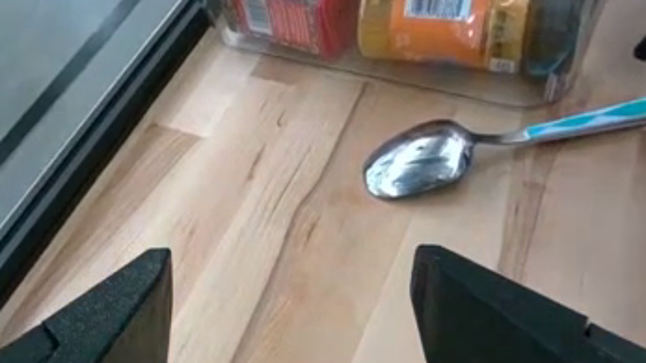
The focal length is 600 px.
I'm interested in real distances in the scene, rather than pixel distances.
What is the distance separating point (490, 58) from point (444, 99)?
0.035 metres

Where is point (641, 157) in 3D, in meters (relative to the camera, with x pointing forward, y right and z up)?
(0.313, 0.151, 0.012)

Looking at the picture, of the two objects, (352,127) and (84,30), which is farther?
(84,30)

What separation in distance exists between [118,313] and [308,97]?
301 millimetres

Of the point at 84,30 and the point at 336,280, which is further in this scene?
the point at 84,30

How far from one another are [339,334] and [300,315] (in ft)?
0.067

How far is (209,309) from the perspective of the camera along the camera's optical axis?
0.294m

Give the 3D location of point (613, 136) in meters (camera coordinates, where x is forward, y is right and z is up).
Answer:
(0.322, 0.143, 0.023)

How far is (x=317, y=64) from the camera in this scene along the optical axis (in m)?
0.379

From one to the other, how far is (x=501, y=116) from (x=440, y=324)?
26.0cm

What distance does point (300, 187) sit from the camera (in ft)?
1.085

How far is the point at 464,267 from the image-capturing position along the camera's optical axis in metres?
0.100

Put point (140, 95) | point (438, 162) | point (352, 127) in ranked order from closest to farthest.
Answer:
1. point (438, 162)
2. point (352, 127)
3. point (140, 95)

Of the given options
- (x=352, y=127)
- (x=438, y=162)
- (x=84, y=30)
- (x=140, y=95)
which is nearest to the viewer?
(x=438, y=162)

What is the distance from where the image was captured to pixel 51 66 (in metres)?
1.848

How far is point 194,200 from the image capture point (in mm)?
335

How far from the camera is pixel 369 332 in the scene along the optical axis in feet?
0.913

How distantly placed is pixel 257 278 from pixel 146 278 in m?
0.215

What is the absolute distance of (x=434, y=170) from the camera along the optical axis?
31.9 centimetres

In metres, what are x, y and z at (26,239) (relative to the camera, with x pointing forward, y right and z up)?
(0.318, -0.165, -0.032)

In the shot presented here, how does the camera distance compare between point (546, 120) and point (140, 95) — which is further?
point (140, 95)

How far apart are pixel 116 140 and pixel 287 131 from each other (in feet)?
0.356

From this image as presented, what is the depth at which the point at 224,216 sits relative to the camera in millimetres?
326
